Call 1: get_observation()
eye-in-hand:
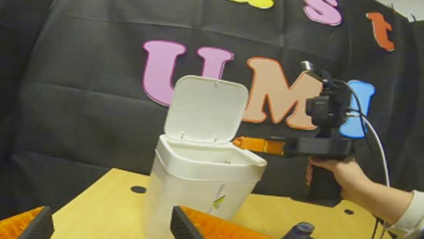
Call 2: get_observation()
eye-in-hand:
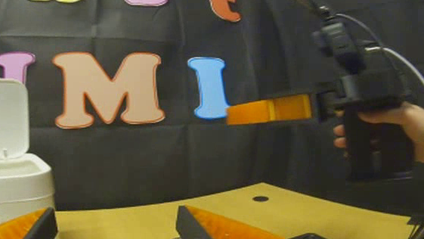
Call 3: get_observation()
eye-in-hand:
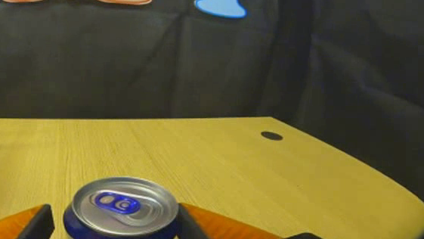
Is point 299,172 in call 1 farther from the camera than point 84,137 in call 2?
Yes.
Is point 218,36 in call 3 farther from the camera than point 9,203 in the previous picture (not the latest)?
Yes.
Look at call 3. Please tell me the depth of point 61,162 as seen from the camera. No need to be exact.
28 cm.
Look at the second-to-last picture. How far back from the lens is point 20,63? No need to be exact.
49 cm.
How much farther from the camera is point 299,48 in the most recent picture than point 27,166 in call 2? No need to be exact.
33 cm.
